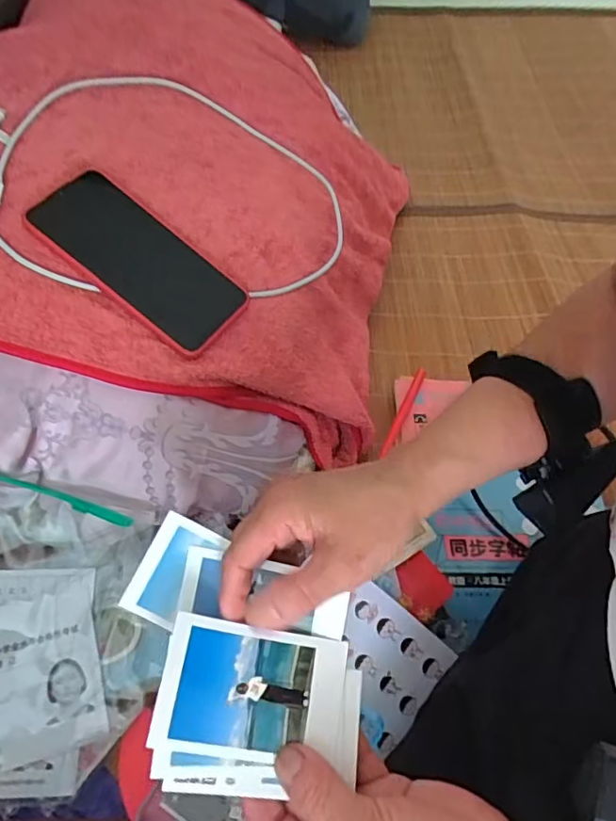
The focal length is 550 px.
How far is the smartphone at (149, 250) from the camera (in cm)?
42.5
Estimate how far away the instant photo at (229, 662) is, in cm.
26.0
